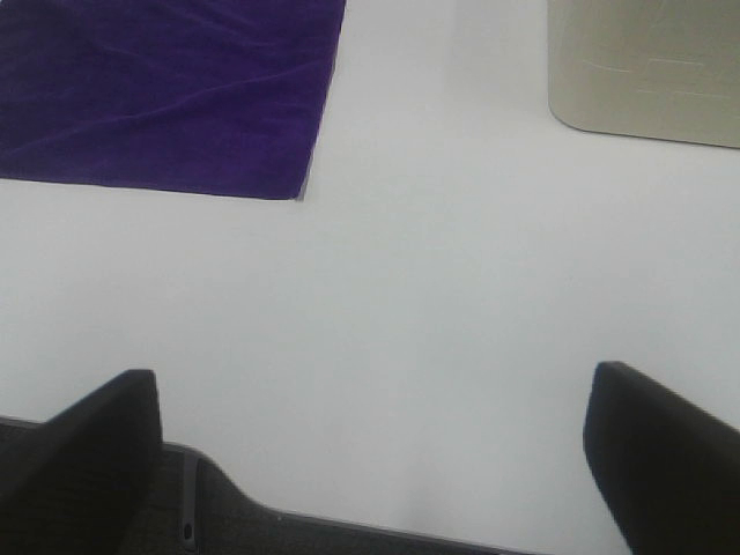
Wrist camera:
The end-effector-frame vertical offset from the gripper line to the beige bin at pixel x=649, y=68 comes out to 50 mm up.
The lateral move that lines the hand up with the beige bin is 204 mm right.
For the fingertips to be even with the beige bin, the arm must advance 328 mm.
